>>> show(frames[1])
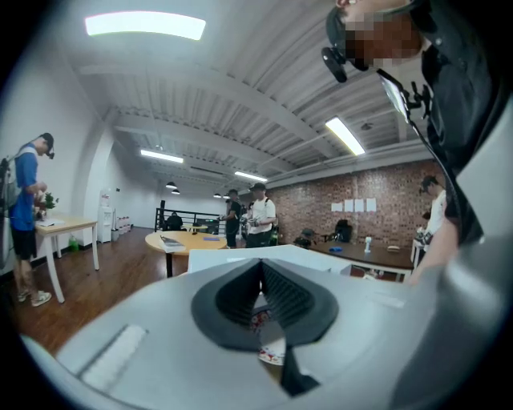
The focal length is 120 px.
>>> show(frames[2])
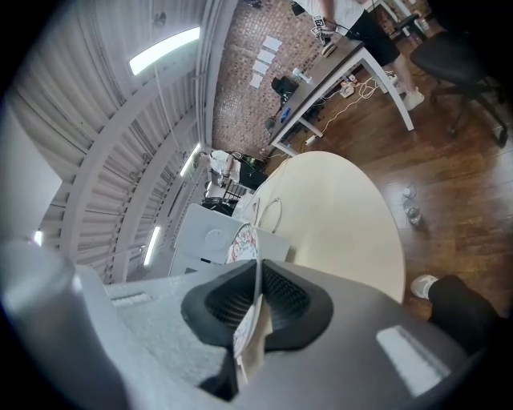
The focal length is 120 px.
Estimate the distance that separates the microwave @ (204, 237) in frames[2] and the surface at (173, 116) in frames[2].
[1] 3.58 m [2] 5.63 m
1
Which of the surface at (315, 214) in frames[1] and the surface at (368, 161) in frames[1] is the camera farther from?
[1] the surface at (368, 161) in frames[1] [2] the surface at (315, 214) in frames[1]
2
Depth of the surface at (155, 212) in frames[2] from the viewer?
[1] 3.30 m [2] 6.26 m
1
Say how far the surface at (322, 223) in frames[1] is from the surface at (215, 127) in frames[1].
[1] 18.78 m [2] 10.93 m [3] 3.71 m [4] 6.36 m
3
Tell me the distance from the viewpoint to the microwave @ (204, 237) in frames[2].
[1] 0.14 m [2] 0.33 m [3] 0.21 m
3
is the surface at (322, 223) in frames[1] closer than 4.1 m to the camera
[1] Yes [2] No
1
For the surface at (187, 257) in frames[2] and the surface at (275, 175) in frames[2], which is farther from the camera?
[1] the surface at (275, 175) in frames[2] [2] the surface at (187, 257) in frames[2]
1
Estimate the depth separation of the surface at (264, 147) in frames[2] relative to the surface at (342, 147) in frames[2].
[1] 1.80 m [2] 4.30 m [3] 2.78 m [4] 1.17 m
3
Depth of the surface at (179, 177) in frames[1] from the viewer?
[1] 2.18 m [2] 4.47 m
2
